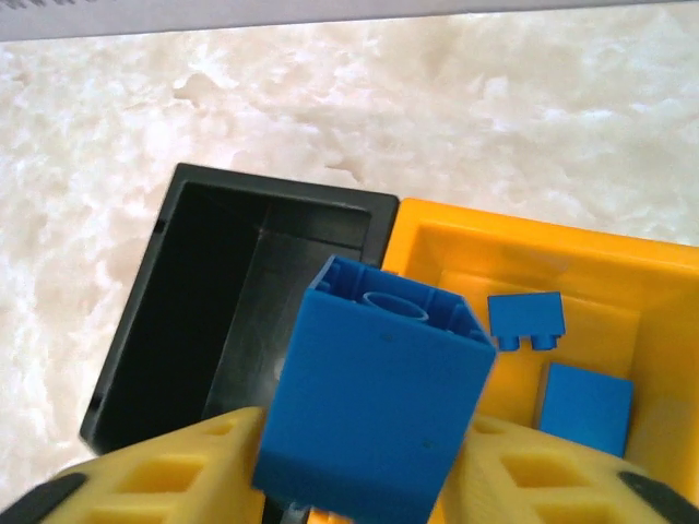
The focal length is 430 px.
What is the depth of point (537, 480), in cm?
7.2
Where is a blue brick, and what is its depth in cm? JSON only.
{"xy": [585, 404], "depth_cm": 17.7}
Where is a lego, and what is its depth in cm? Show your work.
Pixel: (391, 355)
Endpoints: (282, 370), (467, 425)
Apparent size = sqrt((467 - 282)**2 + (425 - 370)**2) = 193 px
True size ~ 3.1 cm
Depth = focal length * true size / apparent size = 430 * 3.1 / 193 = 6.9 cm
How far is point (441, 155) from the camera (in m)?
0.260
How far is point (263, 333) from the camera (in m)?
0.267
